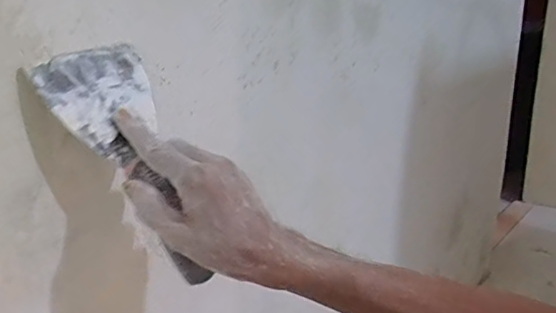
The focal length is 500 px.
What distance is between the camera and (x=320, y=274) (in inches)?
13.85

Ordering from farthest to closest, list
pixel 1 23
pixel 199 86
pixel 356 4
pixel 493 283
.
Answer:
pixel 493 283 > pixel 356 4 > pixel 199 86 > pixel 1 23

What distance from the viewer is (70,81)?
372 mm

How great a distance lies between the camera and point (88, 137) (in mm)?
367

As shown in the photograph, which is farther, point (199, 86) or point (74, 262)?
point (199, 86)

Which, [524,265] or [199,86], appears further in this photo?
[524,265]

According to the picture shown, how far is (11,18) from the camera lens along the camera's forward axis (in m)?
0.35

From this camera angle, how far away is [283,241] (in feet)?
1.19

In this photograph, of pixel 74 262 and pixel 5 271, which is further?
pixel 74 262

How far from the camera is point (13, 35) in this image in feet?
1.15

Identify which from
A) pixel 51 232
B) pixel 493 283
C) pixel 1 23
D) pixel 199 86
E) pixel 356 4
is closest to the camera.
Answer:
pixel 1 23

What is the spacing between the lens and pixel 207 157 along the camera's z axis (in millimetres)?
373

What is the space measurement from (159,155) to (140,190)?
0.03 m

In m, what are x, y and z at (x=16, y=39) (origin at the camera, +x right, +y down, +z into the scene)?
(-0.186, -0.083, 0.351)

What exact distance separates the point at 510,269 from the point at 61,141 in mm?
1476

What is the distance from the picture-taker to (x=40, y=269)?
386 millimetres

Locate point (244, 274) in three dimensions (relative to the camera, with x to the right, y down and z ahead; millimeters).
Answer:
(-24, 85, 356)

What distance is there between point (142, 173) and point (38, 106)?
0.295 feet

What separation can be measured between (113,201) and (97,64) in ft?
0.38

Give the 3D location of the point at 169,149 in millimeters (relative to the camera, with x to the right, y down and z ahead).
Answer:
(-80, -5, 365)

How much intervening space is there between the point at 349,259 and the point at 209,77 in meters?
0.24

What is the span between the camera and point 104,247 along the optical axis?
42.3cm

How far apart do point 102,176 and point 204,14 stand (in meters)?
0.18
